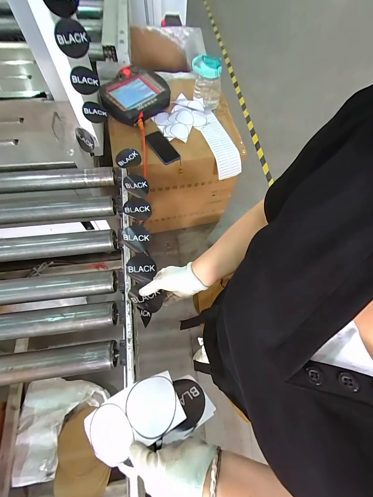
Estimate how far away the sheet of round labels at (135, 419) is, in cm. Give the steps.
Edge pixels: (91, 446), (175, 391)
Physical size ≈ 15.5 cm
Size in pixels = √((175 − 91)² + (446 − 391)²) = 100 px
Focal length ≈ 220 px
Depth = focal length × physical size ÷ size in pixels = 220 × 15.5 ÷ 100 = 34.1 cm
